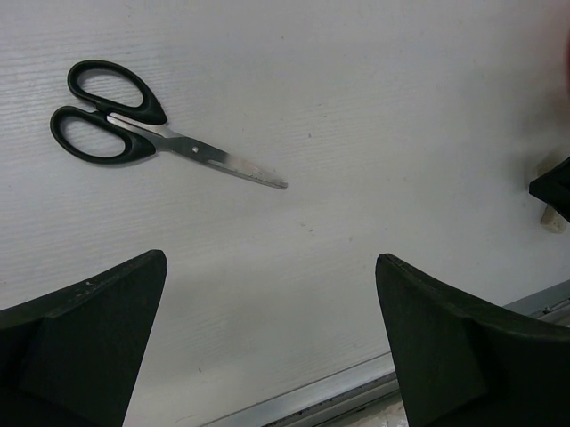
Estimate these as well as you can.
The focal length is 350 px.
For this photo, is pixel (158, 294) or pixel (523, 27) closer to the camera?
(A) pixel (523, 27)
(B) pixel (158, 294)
(B) pixel (158, 294)
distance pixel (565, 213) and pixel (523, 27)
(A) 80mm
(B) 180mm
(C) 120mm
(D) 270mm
(B) 180mm
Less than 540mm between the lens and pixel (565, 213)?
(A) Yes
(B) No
(A) Yes
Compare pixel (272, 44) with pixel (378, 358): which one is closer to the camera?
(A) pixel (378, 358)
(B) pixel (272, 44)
(B) pixel (272, 44)
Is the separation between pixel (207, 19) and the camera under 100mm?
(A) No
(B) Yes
(A) No
